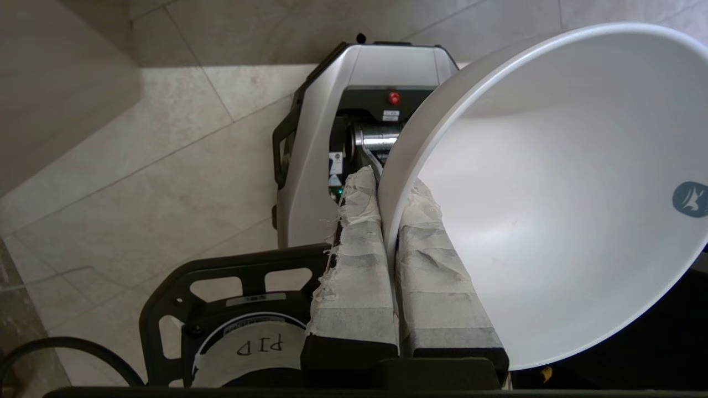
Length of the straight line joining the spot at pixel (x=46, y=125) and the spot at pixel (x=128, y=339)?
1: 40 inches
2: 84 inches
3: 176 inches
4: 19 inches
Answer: 1
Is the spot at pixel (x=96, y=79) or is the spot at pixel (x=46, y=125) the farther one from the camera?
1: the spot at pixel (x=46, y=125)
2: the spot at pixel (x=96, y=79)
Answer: 2
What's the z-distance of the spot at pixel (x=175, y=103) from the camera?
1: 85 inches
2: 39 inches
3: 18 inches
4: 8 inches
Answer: 2
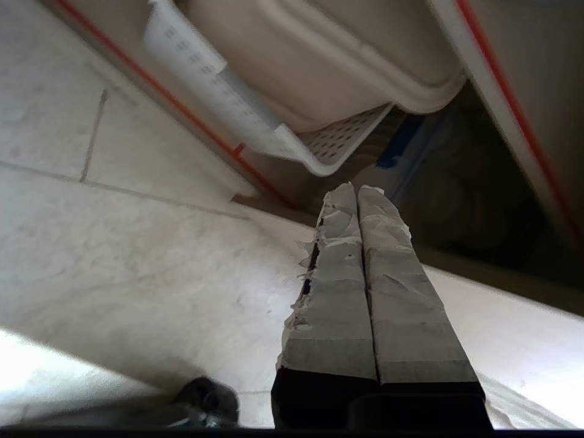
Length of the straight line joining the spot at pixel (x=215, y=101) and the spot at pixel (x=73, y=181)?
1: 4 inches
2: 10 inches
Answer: 2
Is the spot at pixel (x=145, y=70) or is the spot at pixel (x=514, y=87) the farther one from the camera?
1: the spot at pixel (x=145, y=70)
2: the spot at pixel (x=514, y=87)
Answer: 1
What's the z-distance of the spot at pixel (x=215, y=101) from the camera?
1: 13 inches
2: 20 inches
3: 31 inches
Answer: 2
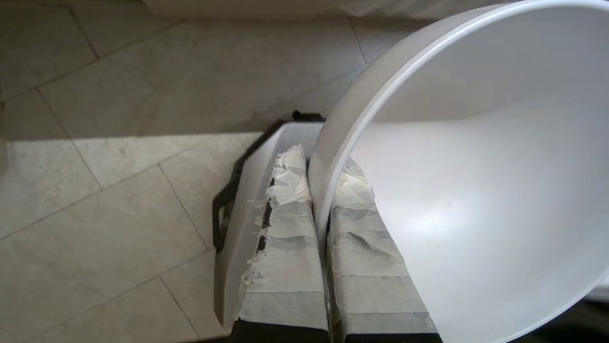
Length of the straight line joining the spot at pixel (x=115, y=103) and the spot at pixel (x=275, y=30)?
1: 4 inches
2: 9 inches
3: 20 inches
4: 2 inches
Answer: 3
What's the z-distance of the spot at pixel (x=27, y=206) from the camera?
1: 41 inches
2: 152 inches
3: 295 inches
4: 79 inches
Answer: 1
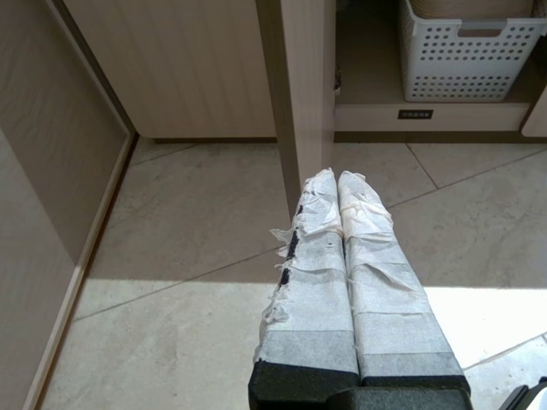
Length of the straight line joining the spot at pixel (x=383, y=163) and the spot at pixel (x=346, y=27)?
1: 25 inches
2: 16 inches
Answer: 2
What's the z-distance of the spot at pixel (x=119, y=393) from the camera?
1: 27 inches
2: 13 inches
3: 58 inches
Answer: 1
